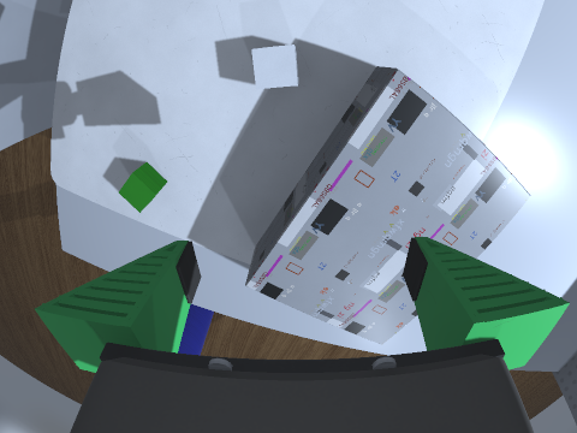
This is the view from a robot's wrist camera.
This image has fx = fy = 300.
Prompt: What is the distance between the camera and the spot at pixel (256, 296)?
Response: 11 in

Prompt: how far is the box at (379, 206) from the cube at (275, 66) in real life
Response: 4 in

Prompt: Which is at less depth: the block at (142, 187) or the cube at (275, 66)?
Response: The cube

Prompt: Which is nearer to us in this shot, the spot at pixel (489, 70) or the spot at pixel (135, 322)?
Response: The spot at pixel (135, 322)

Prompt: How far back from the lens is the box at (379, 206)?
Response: 7 in

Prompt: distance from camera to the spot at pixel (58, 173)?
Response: 9 in

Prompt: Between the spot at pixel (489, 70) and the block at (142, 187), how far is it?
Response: 11 in

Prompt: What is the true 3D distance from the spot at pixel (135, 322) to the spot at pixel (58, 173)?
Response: 10 in

